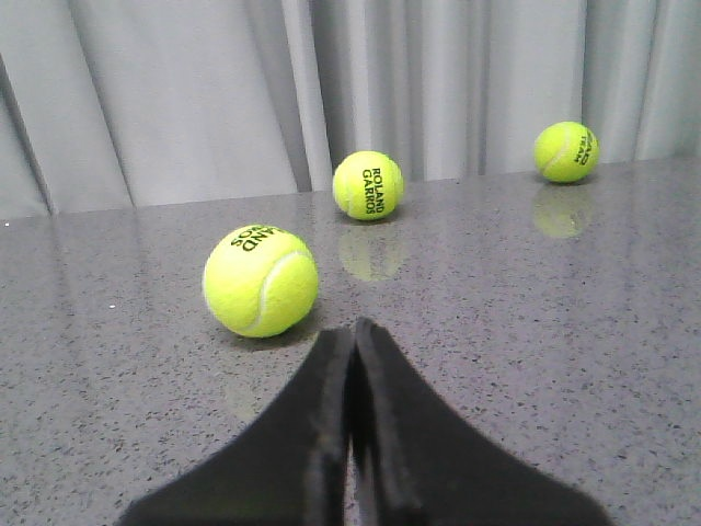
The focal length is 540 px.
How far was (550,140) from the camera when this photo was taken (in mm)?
574

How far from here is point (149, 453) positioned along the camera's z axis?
245 mm

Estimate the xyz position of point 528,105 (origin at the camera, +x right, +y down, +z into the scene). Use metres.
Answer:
(0.212, -0.159, 0.646)

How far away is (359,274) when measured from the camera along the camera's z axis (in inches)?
16.29

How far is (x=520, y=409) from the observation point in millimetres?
251

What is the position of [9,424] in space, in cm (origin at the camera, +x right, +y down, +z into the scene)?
(-17.4, 9.4, 27.4)

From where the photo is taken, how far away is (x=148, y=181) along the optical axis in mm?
653

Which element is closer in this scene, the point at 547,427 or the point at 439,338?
the point at 547,427

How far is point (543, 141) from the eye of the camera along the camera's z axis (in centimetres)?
58.1

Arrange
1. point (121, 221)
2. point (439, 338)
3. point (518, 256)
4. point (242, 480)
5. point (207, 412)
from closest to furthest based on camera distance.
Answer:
point (242, 480), point (207, 412), point (439, 338), point (518, 256), point (121, 221)

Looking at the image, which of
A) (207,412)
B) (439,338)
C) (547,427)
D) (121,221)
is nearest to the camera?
(547,427)

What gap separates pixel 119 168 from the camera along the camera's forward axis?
64.4cm

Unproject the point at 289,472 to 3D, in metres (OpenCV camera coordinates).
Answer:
(-0.007, 0.028, 0.064)

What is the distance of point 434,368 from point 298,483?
9.25 inches

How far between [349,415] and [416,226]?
412 millimetres

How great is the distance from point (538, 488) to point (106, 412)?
267 mm

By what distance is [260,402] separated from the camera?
27.2cm

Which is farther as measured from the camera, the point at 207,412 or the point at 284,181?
the point at 284,181

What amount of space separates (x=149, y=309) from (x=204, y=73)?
12.85 inches

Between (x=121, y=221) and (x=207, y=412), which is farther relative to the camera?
(x=121, y=221)

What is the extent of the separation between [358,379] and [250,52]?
0.57m

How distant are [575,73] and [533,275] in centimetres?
35.1

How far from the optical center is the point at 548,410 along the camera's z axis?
0.25m
